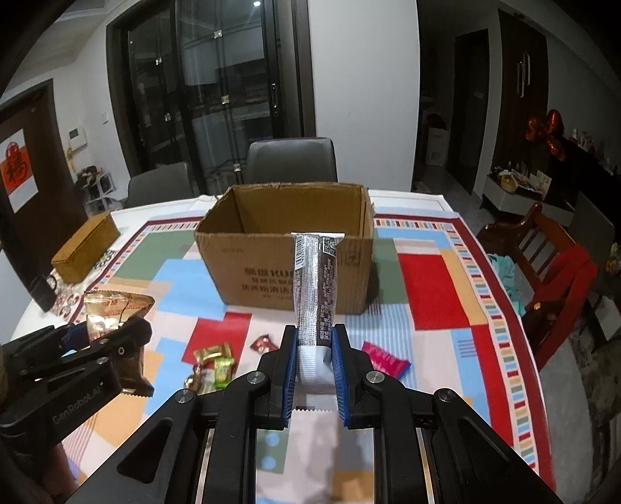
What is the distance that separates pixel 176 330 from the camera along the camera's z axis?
350 mm

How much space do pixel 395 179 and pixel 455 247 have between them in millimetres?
1055

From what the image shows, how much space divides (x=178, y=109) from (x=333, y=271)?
1881mm

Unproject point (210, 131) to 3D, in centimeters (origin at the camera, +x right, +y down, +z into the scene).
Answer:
(-72.1, -94.7, 136.9)

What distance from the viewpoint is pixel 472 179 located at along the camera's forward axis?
89.37 inches

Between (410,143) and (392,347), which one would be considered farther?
(410,143)

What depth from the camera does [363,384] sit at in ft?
0.239

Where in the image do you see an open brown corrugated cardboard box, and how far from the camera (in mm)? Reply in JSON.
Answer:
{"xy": [285, 248], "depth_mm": 281}

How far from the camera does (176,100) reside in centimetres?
119.5

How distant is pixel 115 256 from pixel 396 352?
2.503ft

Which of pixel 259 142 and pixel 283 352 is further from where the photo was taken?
pixel 259 142

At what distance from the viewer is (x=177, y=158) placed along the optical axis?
154.9cm

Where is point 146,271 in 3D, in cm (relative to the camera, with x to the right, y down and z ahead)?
(-40.2, 1.1, 47.3)

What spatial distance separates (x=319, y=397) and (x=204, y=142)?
1819 mm

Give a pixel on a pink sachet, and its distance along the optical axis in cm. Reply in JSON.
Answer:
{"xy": [384, 359], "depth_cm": 27.2}

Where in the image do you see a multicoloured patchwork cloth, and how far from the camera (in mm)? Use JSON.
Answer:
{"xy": [427, 287], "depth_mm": 394}

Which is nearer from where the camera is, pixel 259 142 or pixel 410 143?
pixel 259 142

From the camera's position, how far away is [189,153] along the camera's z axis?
4.784ft

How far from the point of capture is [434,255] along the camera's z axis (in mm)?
458

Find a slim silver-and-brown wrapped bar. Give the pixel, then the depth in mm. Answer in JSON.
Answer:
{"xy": [315, 287], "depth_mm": 124}

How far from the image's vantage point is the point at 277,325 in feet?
1.164
